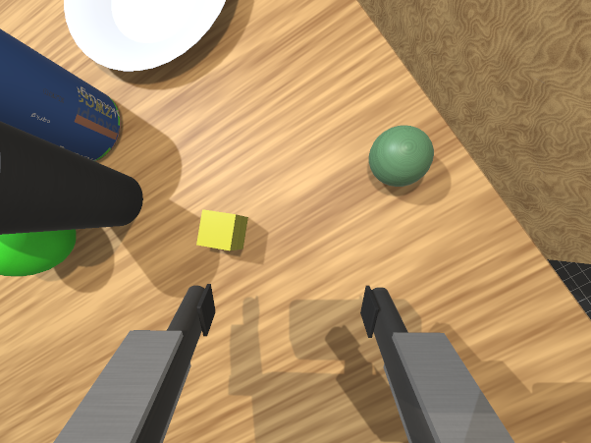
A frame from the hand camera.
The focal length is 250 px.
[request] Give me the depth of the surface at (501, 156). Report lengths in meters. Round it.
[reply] It's roughly 0.49 meters from the lens.
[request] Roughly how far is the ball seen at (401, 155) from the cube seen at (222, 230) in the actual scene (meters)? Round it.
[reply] roughly 0.14 meters
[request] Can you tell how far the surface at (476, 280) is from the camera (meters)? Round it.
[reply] The surface at (476, 280) sits about 0.19 meters away.
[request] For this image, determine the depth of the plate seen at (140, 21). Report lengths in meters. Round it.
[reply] Roughly 0.24 meters.
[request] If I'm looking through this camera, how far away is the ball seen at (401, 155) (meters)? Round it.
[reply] The camera is 0.16 meters from the ball seen at (401, 155).
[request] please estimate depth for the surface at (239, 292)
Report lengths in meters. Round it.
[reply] It's 0.21 meters away.
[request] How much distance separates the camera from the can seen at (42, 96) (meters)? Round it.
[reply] 0.17 meters, roughly.
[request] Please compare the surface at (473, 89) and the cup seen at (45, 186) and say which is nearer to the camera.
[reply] The closer one is the cup seen at (45, 186).
